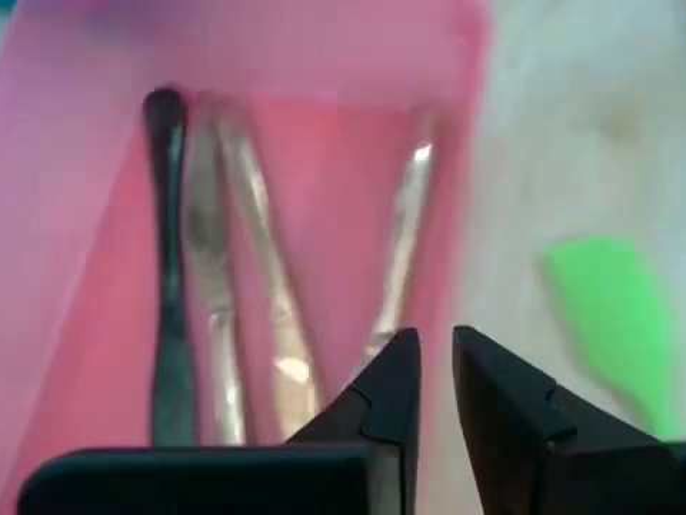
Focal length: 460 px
<question>Tell which is farther away: point (462, 472) or point (479, 103).</question>
<answer>point (479, 103)</answer>
<question>Compute the depth of point (72, 477) in camera coordinates. [centimetres] Digits only.</question>
<answer>3.8</answer>
<question>Could you estimate how far point (327, 345) is from the camera, in centimetres? Digits only.</question>
<answer>20.4</answer>
<question>Report the depth value at point (552, 57). [centimetres] Digits only.</question>
<answer>22.1</answer>
<question>What's the camera depth reading for point (550, 120), in centimetres? Digits only.</question>
<answer>21.2</answer>
<question>Could you work out the distance between point (327, 345) and point (109, 432), in centimetres? Digits only.</question>
<answer>10.4</answer>
<question>how far point (462, 472) from point (552, 57)
[centimetres] Digits only.</question>
<answer>19.8</answer>
<question>I'd like the distance from the camera to point (109, 432). [centimetres] Digits only.</question>
<answer>21.1</answer>
